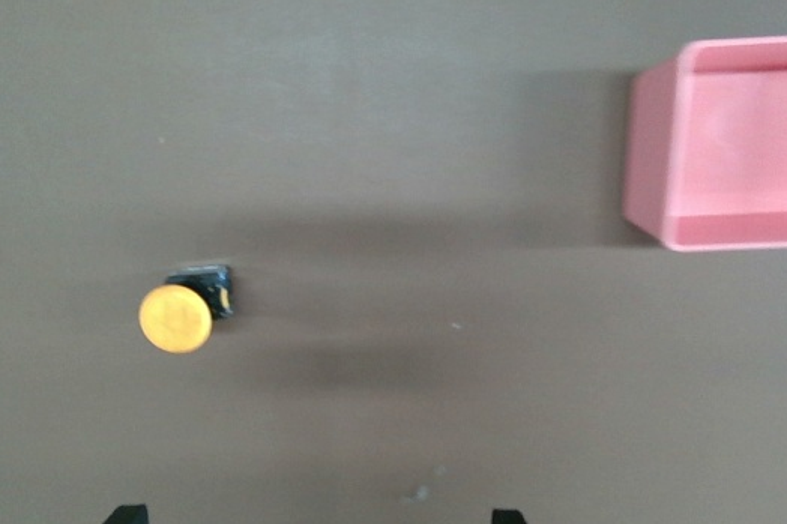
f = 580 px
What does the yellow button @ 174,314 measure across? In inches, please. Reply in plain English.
The yellow button @ 174,314 has a width of 1.5 in.
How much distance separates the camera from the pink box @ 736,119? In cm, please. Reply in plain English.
Measured from the camera, the pink box @ 736,119 is 37.3 cm away.
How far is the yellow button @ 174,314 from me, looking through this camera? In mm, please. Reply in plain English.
The depth of the yellow button @ 174,314 is 320 mm.
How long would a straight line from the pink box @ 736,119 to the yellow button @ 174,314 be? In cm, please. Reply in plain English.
The vector from the pink box @ 736,119 to the yellow button @ 174,314 has a length of 37.2 cm.
